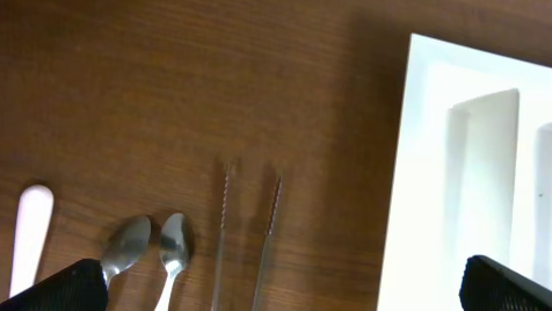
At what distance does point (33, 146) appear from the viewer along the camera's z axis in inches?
11.33

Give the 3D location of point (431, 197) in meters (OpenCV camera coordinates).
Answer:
(0.129, 0.035, 0.308)

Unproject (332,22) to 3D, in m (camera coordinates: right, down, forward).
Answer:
(0.050, -0.118, 0.329)

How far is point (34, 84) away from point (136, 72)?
0.078 meters

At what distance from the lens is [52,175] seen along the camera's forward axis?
0.285 meters

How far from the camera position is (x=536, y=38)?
0.347 metres

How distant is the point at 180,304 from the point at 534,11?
0.412 m

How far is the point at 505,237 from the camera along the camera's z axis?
10.69 inches

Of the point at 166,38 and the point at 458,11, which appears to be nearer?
the point at 166,38

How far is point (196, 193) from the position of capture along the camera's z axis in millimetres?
293

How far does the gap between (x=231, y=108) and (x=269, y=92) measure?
34 mm

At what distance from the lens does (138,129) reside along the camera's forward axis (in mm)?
297

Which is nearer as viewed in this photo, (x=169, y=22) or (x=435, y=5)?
(x=169, y=22)

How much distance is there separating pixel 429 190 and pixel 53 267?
0.293 meters

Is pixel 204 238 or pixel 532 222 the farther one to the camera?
pixel 532 222

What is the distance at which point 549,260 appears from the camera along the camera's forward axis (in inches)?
11.95

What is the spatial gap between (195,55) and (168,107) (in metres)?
0.049

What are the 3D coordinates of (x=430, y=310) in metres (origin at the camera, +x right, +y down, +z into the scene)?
(0.121, 0.121, 0.293)

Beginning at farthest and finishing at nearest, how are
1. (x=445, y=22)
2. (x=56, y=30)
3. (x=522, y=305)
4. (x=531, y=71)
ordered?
(x=445, y=22) → (x=56, y=30) → (x=531, y=71) → (x=522, y=305)

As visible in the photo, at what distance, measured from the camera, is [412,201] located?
25.2 cm

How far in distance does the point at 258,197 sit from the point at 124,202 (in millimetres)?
100

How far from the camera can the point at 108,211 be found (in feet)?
0.933

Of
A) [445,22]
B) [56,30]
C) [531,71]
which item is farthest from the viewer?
[445,22]
